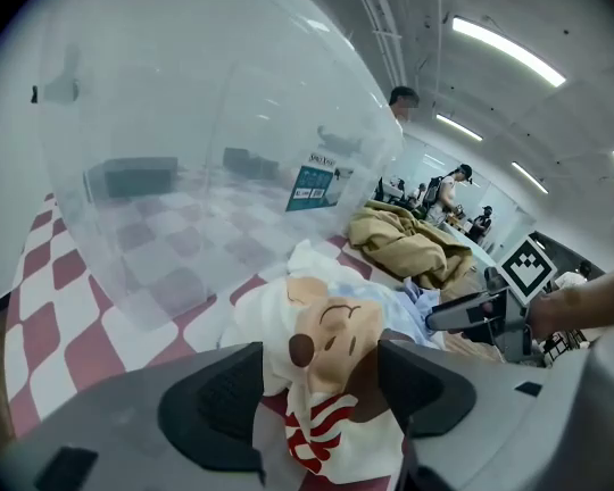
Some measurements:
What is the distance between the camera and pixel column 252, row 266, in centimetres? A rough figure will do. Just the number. 25
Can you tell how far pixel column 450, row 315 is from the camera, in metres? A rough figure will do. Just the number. 0.17
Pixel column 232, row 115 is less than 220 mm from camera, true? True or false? True
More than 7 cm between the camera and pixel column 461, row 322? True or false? True
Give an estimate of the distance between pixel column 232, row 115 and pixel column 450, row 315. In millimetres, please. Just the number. 312
